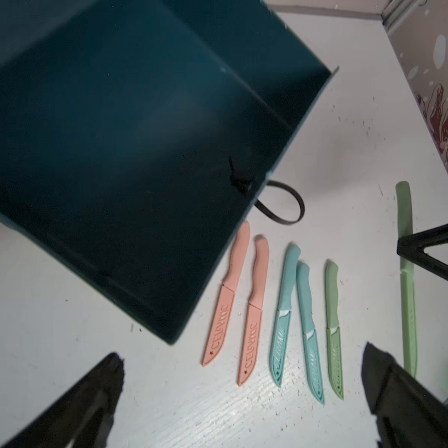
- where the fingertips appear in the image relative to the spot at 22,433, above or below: above
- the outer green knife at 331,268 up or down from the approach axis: down
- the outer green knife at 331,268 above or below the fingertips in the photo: above
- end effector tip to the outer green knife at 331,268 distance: 13 inches
